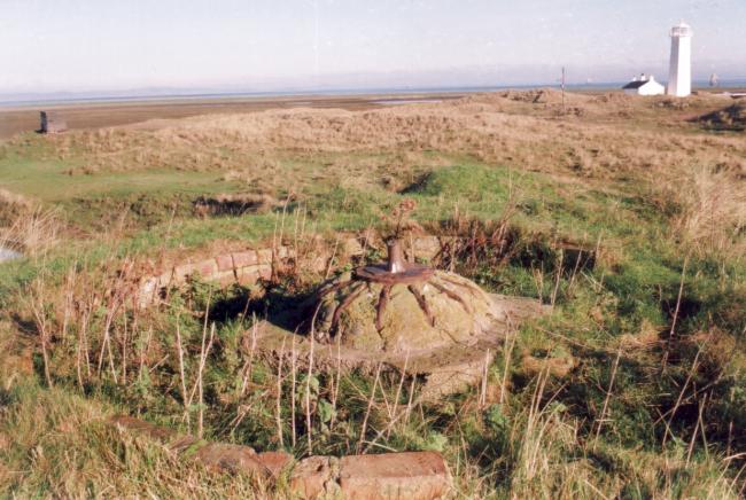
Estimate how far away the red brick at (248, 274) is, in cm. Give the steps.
Edges: (235, 274), (259, 274)
Real size: about 23.8 cm
Size in pixels = 259 - 235 = 24 px
Focal length: about 620 px
Distance from the camera = focal length * real size / size in pixels = 620 * 23.8 / 24 = 614.8 cm
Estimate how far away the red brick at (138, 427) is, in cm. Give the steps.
Edges: (111, 416), (173, 436)
Real size: about 31.7 cm
Size in pixels = sqrt((173 - 111)^2 + (436 - 416)^2) = 65 px
Distance from the camera = focal length * real size / size in pixels = 620 * 31.7 / 65 = 302.4 cm
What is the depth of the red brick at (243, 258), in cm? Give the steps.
Edges: (231, 261), (258, 257)
Real size: about 26.7 cm
Size in pixels = sqrt((258 - 231)^2 + (261 - 257)^2) = 27 px
Distance from the camera = focal length * real size / size in pixels = 620 * 26.7 / 27 = 613.1 cm
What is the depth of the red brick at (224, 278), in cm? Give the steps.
Edges: (213, 280), (236, 276)
Real size: about 23.2 cm
Size in pixels = sqrt((236 - 213)^2 + (280 - 276)^2) = 23 px
Distance from the camera = focal length * real size / size in pixels = 620 * 23.2 / 23 = 625.4 cm
